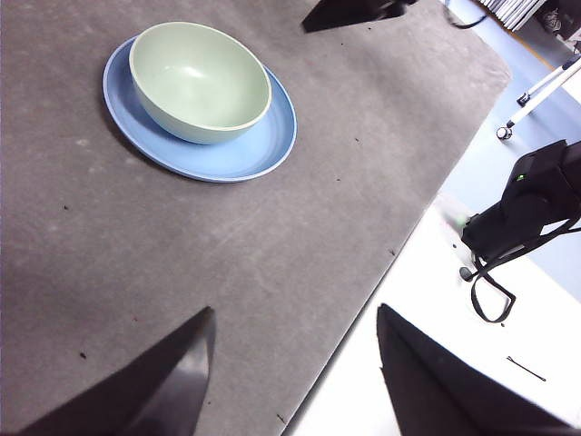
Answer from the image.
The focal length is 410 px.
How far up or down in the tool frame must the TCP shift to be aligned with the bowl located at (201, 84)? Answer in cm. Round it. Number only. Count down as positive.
-5
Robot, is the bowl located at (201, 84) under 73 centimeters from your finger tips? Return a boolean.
True
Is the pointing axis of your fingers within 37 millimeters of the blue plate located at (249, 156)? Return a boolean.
False
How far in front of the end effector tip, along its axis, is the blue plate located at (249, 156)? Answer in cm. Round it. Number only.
34
